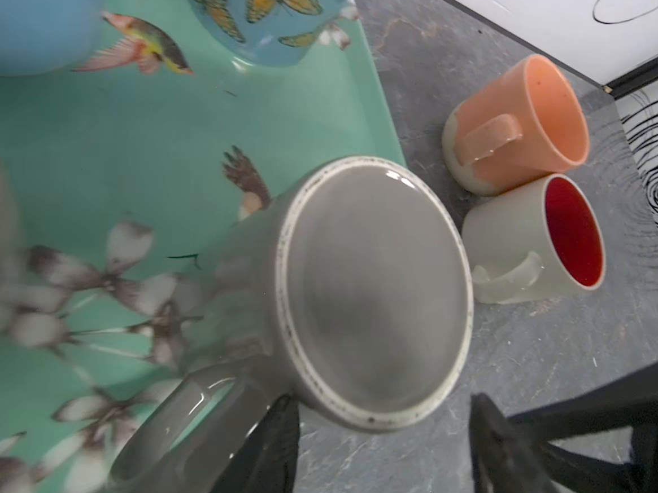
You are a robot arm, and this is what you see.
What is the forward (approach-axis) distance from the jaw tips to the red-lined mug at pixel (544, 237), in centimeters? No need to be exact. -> 15
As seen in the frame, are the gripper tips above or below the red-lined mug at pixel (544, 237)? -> below
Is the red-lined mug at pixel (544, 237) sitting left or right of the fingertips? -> right
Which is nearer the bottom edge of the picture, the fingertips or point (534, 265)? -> the fingertips
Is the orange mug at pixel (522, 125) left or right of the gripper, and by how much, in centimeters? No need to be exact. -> right: 10
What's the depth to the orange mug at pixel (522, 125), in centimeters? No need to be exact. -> 27
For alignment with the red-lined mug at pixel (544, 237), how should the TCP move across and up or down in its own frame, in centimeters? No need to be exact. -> right: 11, down: 5
